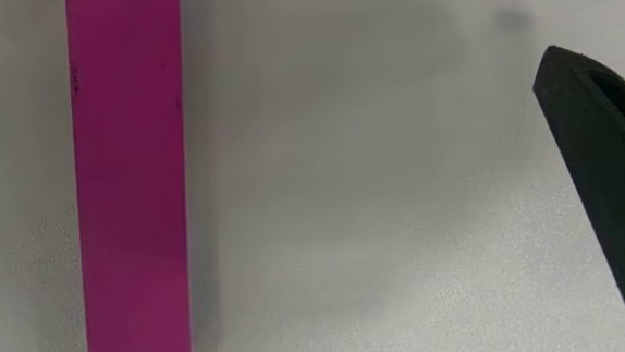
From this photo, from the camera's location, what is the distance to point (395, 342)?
0.508 feet

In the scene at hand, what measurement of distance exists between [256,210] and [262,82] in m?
0.026

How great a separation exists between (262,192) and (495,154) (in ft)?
0.155

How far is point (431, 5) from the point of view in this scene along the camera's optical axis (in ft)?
0.449

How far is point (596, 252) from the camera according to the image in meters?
0.156

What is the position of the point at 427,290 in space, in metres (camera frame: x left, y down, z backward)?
(-0.023, 0.023, -0.153)

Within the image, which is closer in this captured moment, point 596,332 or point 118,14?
point 118,14

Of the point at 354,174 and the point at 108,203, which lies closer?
the point at 108,203

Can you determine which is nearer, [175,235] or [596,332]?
[175,235]

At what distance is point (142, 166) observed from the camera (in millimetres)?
120

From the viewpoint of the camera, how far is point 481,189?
5.84 inches

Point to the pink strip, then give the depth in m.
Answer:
(124,72), 0.115 m

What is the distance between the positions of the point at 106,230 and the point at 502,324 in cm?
8.5

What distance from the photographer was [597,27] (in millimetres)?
143

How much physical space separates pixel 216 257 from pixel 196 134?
0.085 ft

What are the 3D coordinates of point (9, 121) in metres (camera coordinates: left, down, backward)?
(0.060, -0.010, -0.131)

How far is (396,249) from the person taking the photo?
149mm

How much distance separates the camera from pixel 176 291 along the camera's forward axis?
0.421 feet
